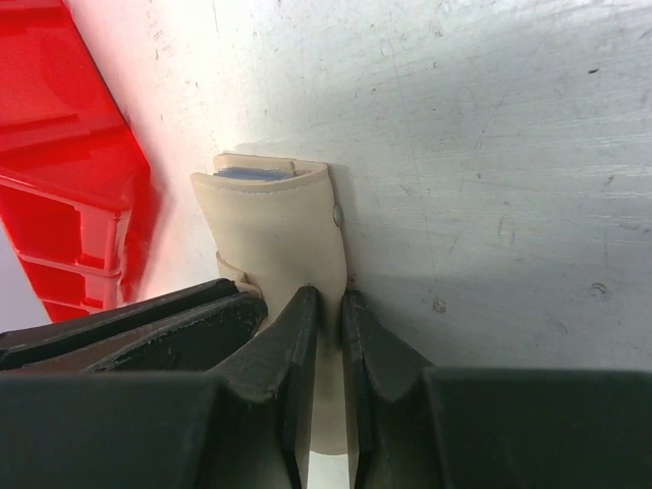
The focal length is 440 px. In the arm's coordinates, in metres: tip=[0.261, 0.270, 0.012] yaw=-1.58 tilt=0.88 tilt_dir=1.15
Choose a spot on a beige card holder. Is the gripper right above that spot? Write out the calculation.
Beige card holder: at (277, 234)
Going straight down, the gripper lands at: (345, 289)
Offset right in the image ≈ -0.017 m
Offset up in the image ≈ 0.020 m
Image right, in the arm's axes = (cos(yaw), sin(yaw)) = (cos(-1.58), sin(-1.58)) = (-0.009, -1.000)
Image up, in the arm's axes = (-sin(yaw), cos(yaw)) = (1.000, -0.009)
Move = offset right * image right + offset up * image up = -0.017 * (-0.009, -1.000) + 0.020 * (1.000, -0.009) = (0.020, 0.017) m
Target = tip + move = (0.261, 0.270) + (0.020, 0.017) = (0.281, 0.287) m
Length of the move = sqrt(0.020^2 + 0.017^2) = 0.026 m
Lined up (within 0.02 m)? 0.026 >= 0.02, so no
